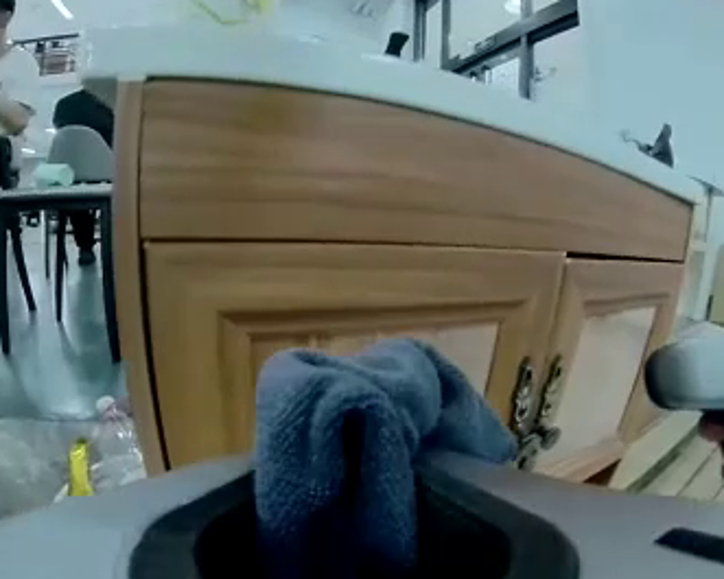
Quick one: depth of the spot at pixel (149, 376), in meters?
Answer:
0.146m
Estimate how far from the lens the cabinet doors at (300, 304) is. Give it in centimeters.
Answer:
16.9cm
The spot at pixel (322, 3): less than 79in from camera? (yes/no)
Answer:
no
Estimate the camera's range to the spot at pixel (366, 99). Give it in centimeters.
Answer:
15.4cm
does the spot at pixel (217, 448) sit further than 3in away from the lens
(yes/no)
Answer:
yes
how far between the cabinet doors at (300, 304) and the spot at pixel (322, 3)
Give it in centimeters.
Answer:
667.2cm
